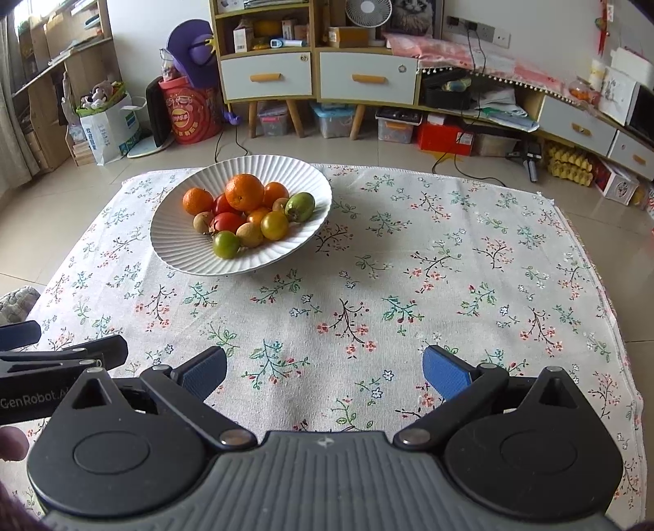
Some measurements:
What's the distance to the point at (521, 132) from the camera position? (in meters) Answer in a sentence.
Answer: The estimated depth of the point at (521, 132) from the camera is 0.983 m.
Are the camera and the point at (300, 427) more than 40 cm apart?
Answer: no
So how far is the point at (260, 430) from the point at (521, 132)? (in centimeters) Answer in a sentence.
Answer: A straight line from the point at (260, 430) to the point at (521, 132) would be 138.7 cm long.
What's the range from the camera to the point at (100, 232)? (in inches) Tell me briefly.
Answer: The point at (100, 232) is at a depth of 14.5 in.
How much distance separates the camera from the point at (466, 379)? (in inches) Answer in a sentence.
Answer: The point at (466, 379) lies at roughly 3.5 in from the camera.
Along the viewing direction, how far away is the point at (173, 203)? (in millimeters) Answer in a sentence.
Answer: From where the picture was taken, the point at (173, 203) is about 334 mm away.
